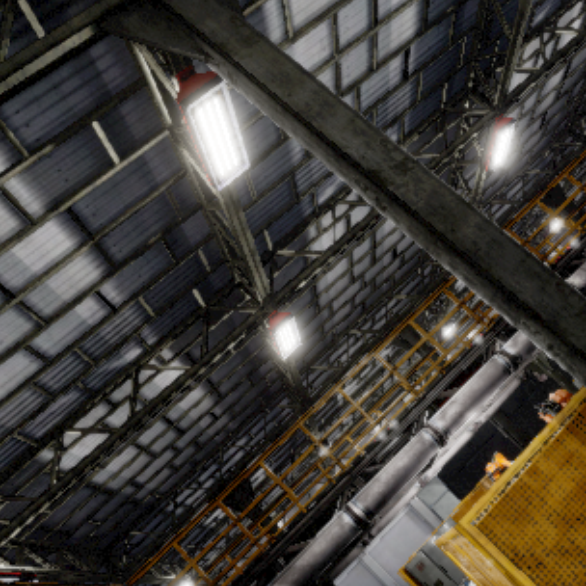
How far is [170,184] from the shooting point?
35.3 feet

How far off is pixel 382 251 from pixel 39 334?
36.3 ft

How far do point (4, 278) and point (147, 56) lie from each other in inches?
150

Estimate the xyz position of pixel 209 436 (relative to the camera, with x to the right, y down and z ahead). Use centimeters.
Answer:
(-248, 452, 1926)

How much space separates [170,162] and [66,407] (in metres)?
5.58

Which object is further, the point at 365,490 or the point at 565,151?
the point at 565,151

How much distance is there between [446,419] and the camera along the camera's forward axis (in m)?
10.6

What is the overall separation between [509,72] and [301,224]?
5.89 metres

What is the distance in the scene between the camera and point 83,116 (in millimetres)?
8927

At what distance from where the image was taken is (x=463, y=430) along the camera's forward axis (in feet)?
48.7

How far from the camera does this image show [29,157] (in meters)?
8.69

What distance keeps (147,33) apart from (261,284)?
6.38 meters

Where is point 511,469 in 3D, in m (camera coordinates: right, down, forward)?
(2.05, 1.65, 5.36)

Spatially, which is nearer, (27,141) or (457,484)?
(27,141)

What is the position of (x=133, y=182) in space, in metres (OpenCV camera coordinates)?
(-2.32, -1.60, 10.29)

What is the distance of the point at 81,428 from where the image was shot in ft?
42.6

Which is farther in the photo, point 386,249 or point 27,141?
point 386,249

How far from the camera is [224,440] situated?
20268 millimetres

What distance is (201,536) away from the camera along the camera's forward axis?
26.1 meters

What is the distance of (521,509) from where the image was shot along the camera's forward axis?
17.1 ft

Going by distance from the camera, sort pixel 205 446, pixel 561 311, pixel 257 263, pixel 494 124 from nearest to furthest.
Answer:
pixel 561 311
pixel 257 263
pixel 494 124
pixel 205 446

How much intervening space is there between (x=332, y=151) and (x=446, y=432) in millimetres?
6486

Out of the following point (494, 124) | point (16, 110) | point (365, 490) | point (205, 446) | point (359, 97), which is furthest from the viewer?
point (205, 446)
